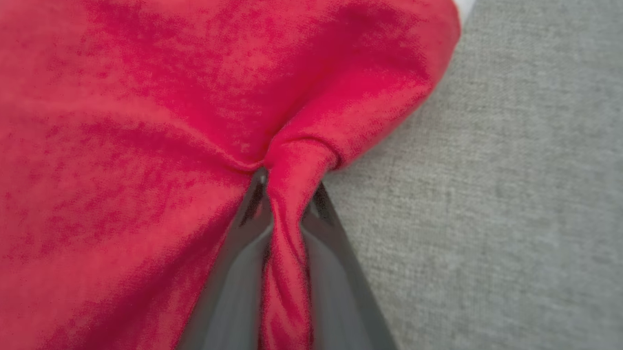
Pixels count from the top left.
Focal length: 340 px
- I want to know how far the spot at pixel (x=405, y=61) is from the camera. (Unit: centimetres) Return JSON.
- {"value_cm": 8.9}
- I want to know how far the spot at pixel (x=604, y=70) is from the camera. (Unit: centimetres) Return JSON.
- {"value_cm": 11.6}
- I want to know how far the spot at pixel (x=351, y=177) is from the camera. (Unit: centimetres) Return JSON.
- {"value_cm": 10.1}
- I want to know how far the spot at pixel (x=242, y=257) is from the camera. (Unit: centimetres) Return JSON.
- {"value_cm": 7.0}
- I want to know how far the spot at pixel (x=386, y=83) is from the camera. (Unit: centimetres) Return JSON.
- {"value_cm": 9.1}
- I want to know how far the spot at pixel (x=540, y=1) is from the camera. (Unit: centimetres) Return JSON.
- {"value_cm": 13.3}
